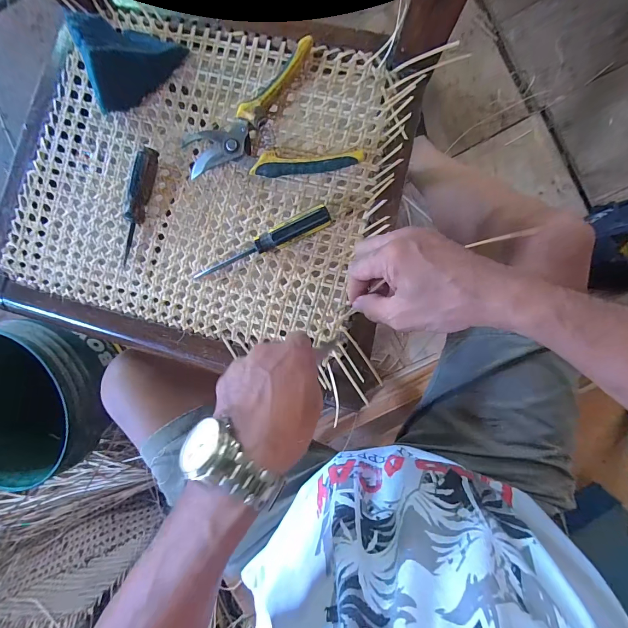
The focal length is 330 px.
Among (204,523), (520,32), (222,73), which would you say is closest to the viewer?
(204,523)

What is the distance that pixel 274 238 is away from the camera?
35.4cm

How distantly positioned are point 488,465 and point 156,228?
1.548 feet

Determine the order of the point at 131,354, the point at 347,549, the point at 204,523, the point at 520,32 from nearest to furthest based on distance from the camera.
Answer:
the point at 204,523 < the point at 347,549 < the point at 131,354 < the point at 520,32

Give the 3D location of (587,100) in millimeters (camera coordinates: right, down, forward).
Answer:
(601, -470, 730)

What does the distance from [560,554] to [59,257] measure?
0.598 meters

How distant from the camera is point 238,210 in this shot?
0.375 meters

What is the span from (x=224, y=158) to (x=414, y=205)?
53.2 cm

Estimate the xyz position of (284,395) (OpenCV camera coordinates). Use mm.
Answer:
(-22, 60, 241)

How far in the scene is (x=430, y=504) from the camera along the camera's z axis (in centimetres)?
28.6

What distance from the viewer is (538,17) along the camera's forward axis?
0.716 metres

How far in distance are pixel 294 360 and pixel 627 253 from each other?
2.113 ft

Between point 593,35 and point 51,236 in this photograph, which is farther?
point 593,35

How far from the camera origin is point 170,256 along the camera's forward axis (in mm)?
385

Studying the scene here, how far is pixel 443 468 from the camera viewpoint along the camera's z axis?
13.33 inches

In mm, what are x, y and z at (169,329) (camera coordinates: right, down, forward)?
(-168, 18, 386)

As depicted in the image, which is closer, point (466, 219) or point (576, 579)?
point (576, 579)

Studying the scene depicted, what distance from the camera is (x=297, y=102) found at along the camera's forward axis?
14.34 inches

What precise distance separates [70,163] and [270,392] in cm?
37.3

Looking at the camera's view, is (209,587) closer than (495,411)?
Yes

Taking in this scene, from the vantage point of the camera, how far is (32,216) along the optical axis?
39.1 cm

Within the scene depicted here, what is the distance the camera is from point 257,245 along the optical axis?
359mm

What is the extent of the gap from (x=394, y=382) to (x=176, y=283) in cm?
52.4
